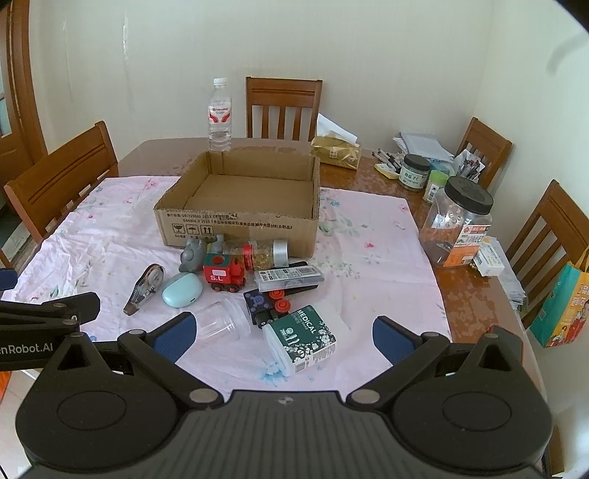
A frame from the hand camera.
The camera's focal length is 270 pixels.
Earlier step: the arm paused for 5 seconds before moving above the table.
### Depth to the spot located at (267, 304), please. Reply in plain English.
From where the picture was taken, the spot located at (267, 304) is about 334 mm away.

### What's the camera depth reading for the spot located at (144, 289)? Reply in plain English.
In this image, the depth of the spot located at (144, 289) is roughly 340 mm.

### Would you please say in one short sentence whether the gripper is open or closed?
The gripper is open, with its two fingers spread well apart.

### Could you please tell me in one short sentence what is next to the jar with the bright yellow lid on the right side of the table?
The large jar on the right actually has a black lid, and a small white box sits next to it.

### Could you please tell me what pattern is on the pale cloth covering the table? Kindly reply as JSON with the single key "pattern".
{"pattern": "scattered floral print"}

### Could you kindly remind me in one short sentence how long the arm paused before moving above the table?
The arm paused for 5 seconds.

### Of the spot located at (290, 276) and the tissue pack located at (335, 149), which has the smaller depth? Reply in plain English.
Of the spot located at (290, 276) and the tissue pack located at (335, 149), nearest the camera position is the spot located at (290, 276).

